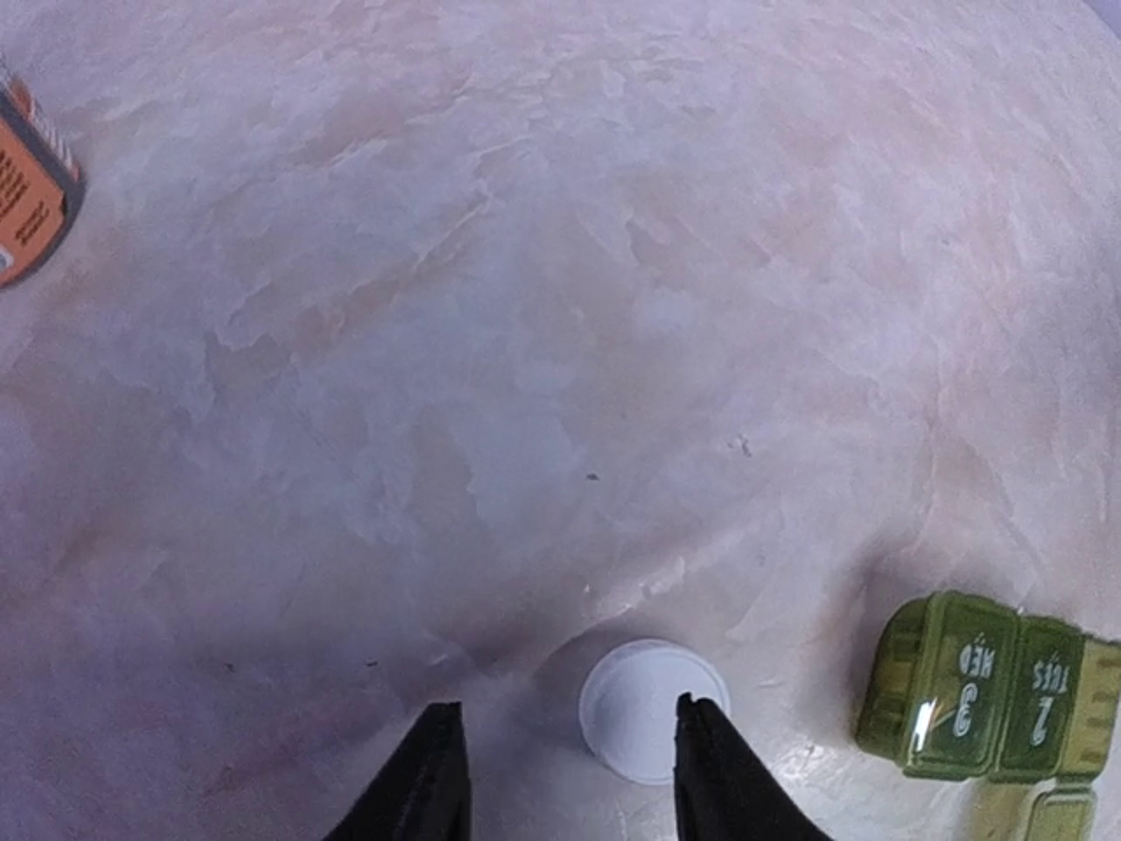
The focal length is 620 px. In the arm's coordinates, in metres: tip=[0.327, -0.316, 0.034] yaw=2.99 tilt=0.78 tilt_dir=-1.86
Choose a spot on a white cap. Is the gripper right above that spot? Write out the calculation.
White cap: at (633, 691)
Going straight down, the gripper lands at: (553, 706)
Gap right in the picture ≈ 0.017 m
Gap up in the picture ≈ 0.003 m
Picture right, in the arm's axes = (cos(yaw), sin(yaw)) = (cos(2.99), sin(2.99)) = (-0.989, 0.151)
Picture up, in the arm's axes = (-sin(yaw), cos(yaw)) = (-0.151, -0.989)
Move = gap right × picture right + gap up × picture up = 0.017 × (-0.989, 0.151) + 0.003 × (-0.151, -0.989) = (-0.017, 0.000) m
Target = tip + move = (0.327, -0.316) + (-0.017, 0.000) = (0.310, -0.316) m
Distance to move = √((-0.017)² + 0.000²) = 0.017 m
Lined up (within 0.02 m)? 0.017 < 0.02, so yes
